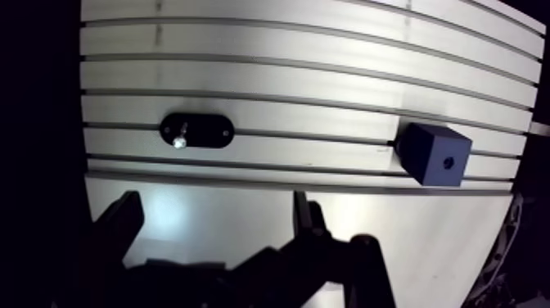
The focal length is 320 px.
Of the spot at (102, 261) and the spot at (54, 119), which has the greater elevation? spot at (102, 261)
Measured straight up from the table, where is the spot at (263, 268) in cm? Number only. 34.1
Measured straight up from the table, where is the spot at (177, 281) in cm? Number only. 34.3
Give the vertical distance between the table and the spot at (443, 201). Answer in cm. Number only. 0.0
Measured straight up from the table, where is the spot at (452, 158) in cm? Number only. 6.4
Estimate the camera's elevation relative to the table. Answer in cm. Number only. 42.1
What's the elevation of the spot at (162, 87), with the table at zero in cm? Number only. 0.0
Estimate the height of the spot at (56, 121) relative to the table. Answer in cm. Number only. 3.9
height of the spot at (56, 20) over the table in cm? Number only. 2.4
